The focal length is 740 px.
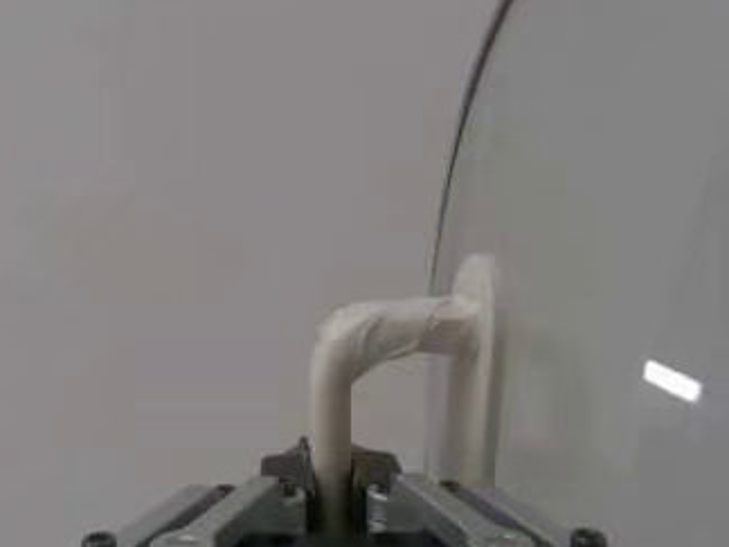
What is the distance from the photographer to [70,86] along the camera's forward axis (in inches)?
20.39

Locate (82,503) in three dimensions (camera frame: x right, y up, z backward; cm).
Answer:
(-22.2, -18.0, -55.6)

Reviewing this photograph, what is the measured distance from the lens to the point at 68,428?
54.9 centimetres

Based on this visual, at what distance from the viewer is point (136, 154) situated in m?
0.52

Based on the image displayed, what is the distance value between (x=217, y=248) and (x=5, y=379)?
20.1cm

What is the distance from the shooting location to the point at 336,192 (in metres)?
0.52

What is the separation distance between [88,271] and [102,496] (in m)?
0.18

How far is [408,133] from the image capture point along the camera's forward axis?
1.658ft

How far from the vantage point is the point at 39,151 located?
1.723 ft

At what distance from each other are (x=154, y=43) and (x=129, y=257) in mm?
153

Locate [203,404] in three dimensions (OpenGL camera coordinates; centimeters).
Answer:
(-12.1, -9.7, -54.1)

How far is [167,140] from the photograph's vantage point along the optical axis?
51.8cm

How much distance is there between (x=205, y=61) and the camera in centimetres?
50.9

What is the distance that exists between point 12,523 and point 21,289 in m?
0.19

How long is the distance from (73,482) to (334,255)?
0.27 meters

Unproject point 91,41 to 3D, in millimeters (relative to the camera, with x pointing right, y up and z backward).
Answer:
(-196, 166, -513)

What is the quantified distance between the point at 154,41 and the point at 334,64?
0.13 m

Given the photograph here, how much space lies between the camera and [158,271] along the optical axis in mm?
530
